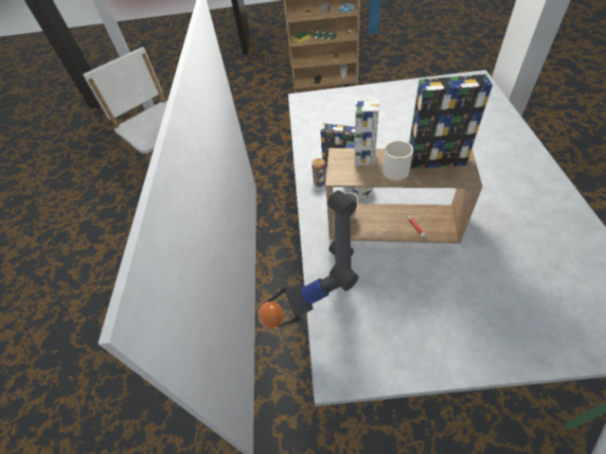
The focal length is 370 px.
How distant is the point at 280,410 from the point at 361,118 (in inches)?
54.44

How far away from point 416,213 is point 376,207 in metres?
0.159

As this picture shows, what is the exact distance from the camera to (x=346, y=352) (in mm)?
1178

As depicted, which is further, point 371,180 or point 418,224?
point 418,224

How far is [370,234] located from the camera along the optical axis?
1.451 meters

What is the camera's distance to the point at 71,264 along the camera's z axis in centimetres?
244.1

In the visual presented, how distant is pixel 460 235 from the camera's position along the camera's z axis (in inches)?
53.72

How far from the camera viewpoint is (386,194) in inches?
62.51

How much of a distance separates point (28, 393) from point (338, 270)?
6.241ft

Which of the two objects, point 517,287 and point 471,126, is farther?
point 517,287

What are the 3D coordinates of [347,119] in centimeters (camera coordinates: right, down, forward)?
(22.9, -56.0, 194.6)

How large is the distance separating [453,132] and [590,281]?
70.4cm

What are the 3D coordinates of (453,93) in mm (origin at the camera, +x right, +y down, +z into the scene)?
(413, -369, 1027)

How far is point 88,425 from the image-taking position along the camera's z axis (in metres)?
1.803

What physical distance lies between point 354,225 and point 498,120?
0.975m

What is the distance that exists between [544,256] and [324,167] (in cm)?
88.3

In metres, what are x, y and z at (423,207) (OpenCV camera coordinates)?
(0.489, -0.079, 1.511)

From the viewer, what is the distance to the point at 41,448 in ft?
5.761

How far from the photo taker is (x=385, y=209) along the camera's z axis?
152.3cm

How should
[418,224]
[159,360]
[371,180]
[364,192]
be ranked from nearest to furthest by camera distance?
1. [159,360]
2. [371,180]
3. [418,224]
4. [364,192]

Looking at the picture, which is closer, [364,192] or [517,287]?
[517,287]

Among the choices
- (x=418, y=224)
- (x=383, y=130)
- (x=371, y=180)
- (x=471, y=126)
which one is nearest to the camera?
(x=471, y=126)

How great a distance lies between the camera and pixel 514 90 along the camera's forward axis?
1948 millimetres
